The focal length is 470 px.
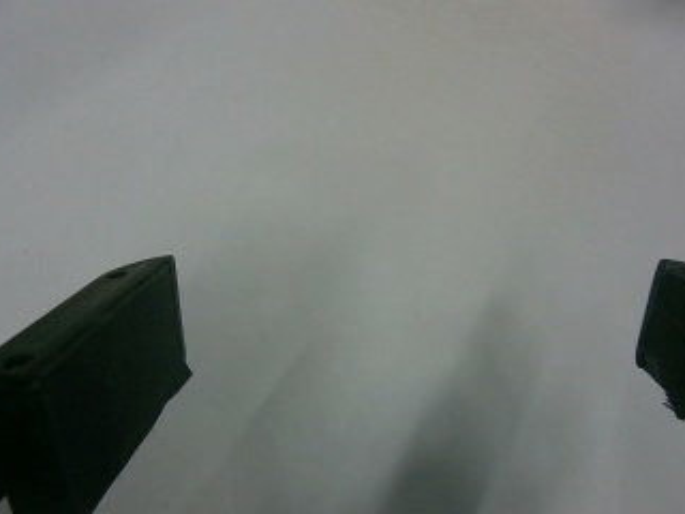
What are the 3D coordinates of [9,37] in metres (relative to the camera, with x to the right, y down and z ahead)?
(-0.133, -0.088, 0.193)

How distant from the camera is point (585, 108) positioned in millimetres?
202

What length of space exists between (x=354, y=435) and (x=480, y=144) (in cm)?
12.3

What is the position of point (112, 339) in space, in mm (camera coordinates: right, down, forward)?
(-34, 12, 71)

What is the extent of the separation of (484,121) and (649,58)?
11.0 centimetres

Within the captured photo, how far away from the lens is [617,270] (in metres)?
0.159

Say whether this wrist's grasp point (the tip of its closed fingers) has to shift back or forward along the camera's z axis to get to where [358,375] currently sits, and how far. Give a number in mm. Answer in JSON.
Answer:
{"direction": "forward", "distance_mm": 21}

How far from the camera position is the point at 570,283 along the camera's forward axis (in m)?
0.155

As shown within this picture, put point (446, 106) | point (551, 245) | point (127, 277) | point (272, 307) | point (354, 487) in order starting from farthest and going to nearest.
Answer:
point (446, 106)
point (551, 245)
point (272, 307)
point (354, 487)
point (127, 277)

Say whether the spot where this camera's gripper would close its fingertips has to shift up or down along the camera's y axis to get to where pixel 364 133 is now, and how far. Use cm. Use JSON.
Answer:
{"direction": "up", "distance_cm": 5.6}

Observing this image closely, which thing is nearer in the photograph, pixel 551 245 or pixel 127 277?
pixel 127 277

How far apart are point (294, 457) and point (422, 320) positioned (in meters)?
0.054

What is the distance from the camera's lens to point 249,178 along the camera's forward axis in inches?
6.55

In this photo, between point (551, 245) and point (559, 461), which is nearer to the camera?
point (559, 461)

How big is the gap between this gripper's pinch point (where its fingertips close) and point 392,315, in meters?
0.033

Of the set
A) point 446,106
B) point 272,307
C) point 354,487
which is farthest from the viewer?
point 446,106

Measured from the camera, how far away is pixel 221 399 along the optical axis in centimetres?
12.7

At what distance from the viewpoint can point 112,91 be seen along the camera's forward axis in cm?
18.2

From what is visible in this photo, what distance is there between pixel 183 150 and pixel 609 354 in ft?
0.526

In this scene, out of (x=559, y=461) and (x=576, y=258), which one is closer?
(x=559, y=461)

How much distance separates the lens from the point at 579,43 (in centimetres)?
22.7

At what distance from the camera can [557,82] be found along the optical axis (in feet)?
0.687

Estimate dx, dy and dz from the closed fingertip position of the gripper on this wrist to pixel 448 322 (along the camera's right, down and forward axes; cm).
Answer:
(1.8, 1.3, 3.1)

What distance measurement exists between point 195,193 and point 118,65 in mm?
74

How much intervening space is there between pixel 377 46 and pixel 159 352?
178mm

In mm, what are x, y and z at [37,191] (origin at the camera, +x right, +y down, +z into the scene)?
(-99, -21, 156)

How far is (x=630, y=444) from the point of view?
0.129m
